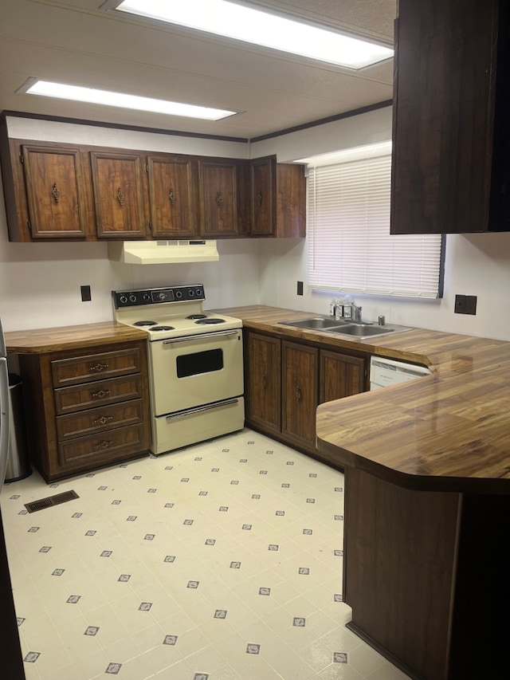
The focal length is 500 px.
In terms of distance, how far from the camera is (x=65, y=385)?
3123 millimetres

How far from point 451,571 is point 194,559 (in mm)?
1322

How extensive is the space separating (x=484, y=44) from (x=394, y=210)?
532mm

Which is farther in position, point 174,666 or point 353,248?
point 353,248

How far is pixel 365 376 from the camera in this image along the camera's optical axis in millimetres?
2928

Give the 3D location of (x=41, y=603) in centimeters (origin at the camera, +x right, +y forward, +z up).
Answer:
(-92, 215, -114)

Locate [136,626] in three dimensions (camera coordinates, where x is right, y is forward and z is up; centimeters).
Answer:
(-48, 202, -116)

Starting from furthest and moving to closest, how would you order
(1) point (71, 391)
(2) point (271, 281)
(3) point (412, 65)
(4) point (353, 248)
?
(2) point (271, 281), (4) point (353, 248), (1) point (71, 391), (3) point (412, 65)

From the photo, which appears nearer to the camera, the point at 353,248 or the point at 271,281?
the point at 353,248

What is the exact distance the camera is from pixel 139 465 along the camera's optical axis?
11.3ft

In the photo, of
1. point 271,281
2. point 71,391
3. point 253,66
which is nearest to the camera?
point 253,66

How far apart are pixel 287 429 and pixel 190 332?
3.27 ft

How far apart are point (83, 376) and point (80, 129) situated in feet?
5.46

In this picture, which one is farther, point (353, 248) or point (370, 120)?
point (353, 248)

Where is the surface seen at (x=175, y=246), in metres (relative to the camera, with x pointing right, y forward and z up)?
(-0.59, 3.73, 0.70)

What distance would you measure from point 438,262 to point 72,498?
2.68 m

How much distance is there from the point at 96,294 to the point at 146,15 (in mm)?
2316

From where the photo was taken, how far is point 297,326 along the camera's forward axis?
355cm

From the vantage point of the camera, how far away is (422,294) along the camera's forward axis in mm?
3240

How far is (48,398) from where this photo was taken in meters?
3.07

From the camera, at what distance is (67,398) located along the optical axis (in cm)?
314

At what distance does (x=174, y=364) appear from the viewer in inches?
139

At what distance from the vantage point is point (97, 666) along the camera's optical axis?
1.82 meters
